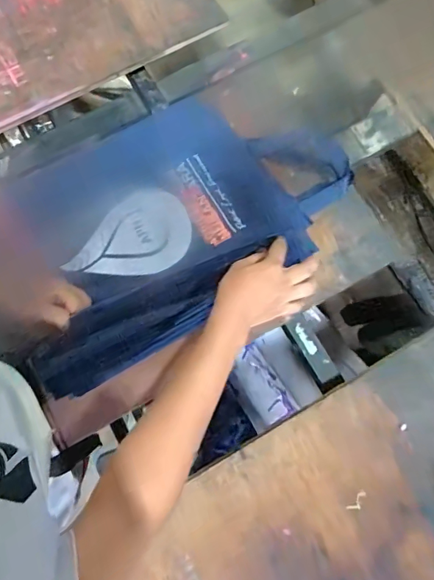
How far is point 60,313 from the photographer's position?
51.4 cm

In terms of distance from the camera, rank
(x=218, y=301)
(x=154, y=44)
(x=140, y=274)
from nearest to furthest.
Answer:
(x=218, y=301)
(x=140, y=274)
(x=154, y=44)

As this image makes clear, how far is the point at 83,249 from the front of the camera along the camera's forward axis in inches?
23.43

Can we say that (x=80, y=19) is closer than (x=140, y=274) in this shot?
No

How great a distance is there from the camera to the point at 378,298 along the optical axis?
1562 mm

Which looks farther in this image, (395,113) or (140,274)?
(395,113)

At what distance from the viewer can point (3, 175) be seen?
29.13 inches

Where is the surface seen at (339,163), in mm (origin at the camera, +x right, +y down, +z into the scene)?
(186, -206, 657)

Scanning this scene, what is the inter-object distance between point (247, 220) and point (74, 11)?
1.714 ft

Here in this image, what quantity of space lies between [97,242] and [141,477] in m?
0.329

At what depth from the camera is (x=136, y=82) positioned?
74.4cm

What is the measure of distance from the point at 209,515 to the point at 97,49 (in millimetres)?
752

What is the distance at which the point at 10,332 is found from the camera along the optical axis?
1.589 feet

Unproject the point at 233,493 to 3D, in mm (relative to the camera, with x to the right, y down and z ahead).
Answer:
(13, 255, 582)

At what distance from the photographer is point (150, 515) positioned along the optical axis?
0.400m

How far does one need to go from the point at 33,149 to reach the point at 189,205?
385 millimetres

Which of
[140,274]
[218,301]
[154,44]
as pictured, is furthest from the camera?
[154,44]

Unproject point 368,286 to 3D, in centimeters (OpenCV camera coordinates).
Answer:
(52.5, -3.7, 158.0)

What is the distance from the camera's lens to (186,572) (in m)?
0.578

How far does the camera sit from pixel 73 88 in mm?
660

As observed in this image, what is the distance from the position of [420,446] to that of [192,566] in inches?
13.92

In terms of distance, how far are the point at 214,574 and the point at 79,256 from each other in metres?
0.453
